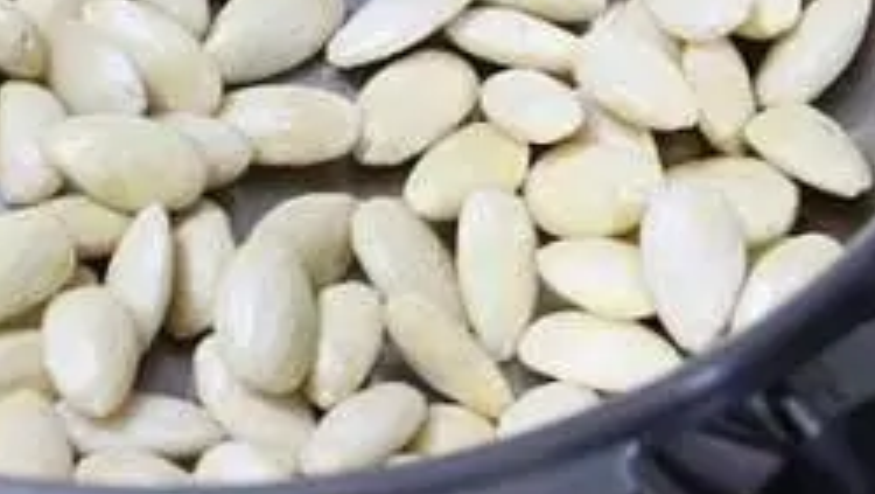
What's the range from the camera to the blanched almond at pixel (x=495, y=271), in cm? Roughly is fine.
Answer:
about 55 cm
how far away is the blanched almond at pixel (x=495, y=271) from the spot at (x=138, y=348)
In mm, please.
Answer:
about 48 mm
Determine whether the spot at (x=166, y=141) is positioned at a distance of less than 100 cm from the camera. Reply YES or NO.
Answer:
YES
